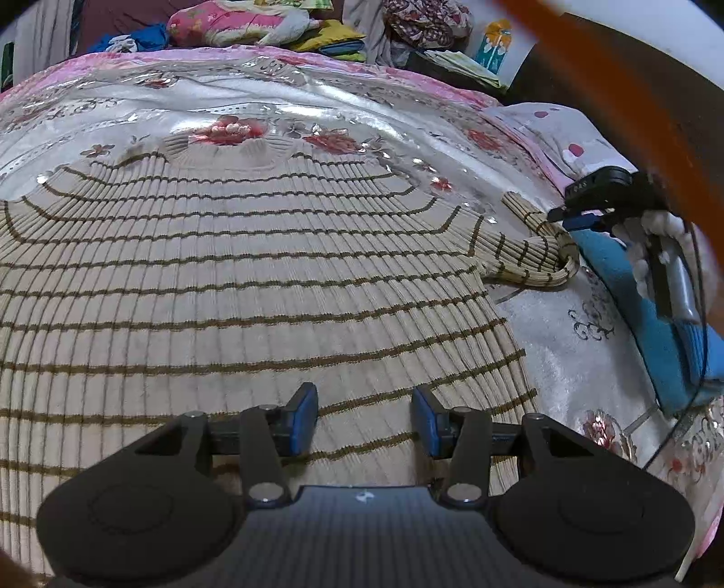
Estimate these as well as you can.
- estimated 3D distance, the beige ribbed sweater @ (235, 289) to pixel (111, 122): 362 mm.
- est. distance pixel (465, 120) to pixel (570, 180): 301 mm.
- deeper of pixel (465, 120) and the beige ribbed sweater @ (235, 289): Pixel (465, 120).
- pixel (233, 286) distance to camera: 190 mm.
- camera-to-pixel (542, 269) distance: 315 mm.
